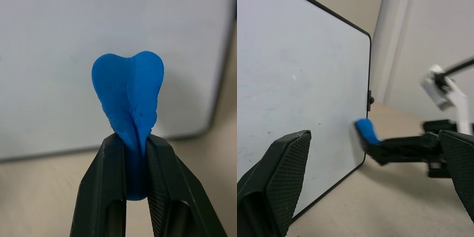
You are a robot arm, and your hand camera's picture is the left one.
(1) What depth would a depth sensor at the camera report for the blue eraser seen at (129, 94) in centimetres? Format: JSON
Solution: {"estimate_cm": 9.3}
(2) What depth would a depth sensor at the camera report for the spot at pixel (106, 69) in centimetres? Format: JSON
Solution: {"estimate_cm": 9.7}
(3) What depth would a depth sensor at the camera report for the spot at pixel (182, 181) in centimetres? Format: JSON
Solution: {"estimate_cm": 6.7}
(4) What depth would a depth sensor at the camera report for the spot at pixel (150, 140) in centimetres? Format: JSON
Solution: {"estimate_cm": 8.4}
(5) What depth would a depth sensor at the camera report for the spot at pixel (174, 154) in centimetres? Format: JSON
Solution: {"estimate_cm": 7.7}
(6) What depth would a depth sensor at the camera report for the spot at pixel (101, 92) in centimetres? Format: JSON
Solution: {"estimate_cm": 9.4}
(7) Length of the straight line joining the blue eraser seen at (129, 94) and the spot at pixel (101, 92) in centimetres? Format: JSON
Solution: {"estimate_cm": 1.3}
